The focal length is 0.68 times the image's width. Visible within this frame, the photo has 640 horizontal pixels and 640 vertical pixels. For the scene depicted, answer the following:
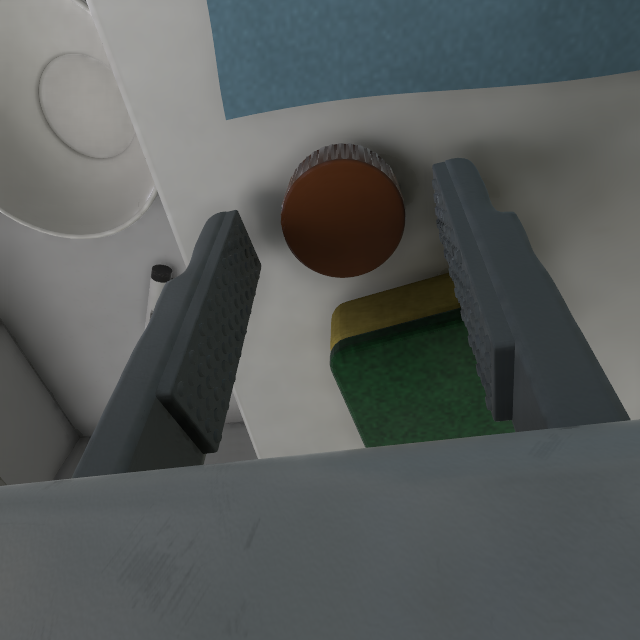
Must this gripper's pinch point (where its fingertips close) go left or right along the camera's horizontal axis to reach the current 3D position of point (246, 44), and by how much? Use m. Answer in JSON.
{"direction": "left", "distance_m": 0.026}

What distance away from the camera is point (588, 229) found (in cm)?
15.0

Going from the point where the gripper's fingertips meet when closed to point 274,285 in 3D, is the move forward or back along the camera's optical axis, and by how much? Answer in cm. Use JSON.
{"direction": "forward", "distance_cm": 2.6}

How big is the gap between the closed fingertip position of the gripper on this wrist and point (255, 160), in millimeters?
31

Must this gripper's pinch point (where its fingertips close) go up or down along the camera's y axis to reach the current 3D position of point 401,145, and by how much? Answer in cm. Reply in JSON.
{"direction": "up", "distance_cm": 1.8}

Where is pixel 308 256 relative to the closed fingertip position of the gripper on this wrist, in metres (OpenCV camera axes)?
(-0.010, 0.016, -0.003)

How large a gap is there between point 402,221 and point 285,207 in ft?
0.113

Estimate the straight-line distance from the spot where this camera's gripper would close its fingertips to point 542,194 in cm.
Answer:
6.6

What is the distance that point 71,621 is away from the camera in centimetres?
4.4

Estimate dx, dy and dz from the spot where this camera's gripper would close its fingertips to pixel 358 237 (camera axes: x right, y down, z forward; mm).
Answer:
(6, 11, -7)

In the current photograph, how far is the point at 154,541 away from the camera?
0.156ft

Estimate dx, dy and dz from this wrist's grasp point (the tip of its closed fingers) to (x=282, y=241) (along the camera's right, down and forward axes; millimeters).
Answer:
(-19, 8, 16)

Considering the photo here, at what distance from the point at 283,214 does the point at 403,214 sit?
3.5 cm

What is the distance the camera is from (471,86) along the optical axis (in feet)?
0.416

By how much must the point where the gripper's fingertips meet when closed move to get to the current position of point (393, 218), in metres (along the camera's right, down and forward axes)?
(0.015, 0.006, -0.011)

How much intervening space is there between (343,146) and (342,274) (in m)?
0.039

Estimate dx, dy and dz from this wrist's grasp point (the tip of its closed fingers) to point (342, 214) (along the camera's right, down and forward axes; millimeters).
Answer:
(0, 5, -11)

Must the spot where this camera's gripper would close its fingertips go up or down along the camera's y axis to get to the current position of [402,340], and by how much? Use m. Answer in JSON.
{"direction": "down", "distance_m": 0.043}

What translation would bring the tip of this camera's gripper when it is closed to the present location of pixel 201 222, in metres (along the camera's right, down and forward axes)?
(-0.047, 0.002, 0.013)

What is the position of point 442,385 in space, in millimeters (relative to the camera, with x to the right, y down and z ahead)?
(41, 22, 149)
